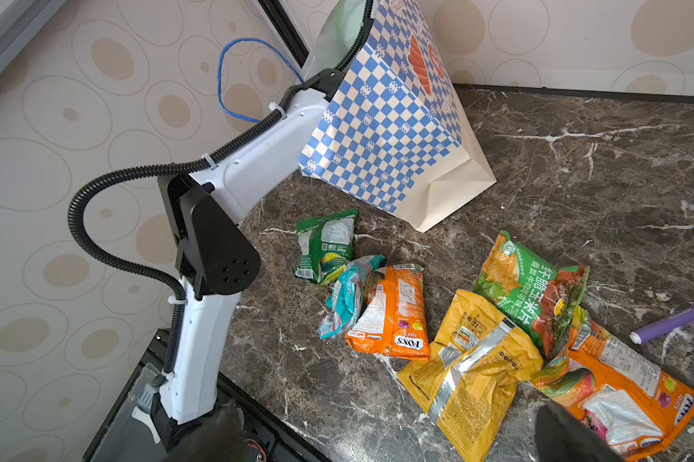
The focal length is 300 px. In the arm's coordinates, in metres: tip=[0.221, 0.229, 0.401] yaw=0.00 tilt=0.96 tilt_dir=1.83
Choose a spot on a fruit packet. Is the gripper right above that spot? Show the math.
Fruit packet: pixel (534, 291)
Going straight down, the gripper lands at: (483, 412)
Offset right in the image ≈ 0.084 m
Offset up in the image ≈ 0.141 m
Image right, in the arm's axes = (cos(yaw), sin(yaw)) = (cos(0.00), sin(0.00)) = (1.000, 0.000)
Image up, in the arm's axes = (-sin(yaw), cos(yaw)) = (0.000, 1.000)
Move = offset right × image right + offset up × image up = 0.084 × (1.000, 0.000) + 0.141 × (0.000, 1.000) = (0.084, 0.141) m
Goal = tip + move = (0.221, 0.229) + (0.084, 0.141) = (0.305, 0.370) m
Length of the move = √(0.084² + 0.141²) = 0.164 m
Lined up (within 0.02 m)? 0.164 ≥ 0.02, so no
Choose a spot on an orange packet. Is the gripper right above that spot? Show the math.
Orange packet: pixel (390, 331)
Going straight down, the gripper lands at: (483, 412)
Offset right in the image ≈ -0.125 m
Offset up in the image ≈ 0.101 m
Image right, in the arm's axes = (cos(yaw), sin(yaw)) = (cos(0.00), sin(0.00)) = (1.000, 0.000)
Image up, in the arm's axes = (-sin(yaw), cos(yaw)) = (0.000, 1.000)
Move = offset right × image right + offset up × image up = -0.125 × (1.000, 0.000) + 0.101 × (0.000, 1.000) = (-0.125, 0.101) m
Goal = tip + move = (0.221, 0.229) + (-0.125, 0.101) = (0.096, 0.330) m
Length of the move = √((-0.125)² + 0.101²) = 0.161 m
Lined up (within 0.02 m)? 0.161 ≥ 0.02, so no
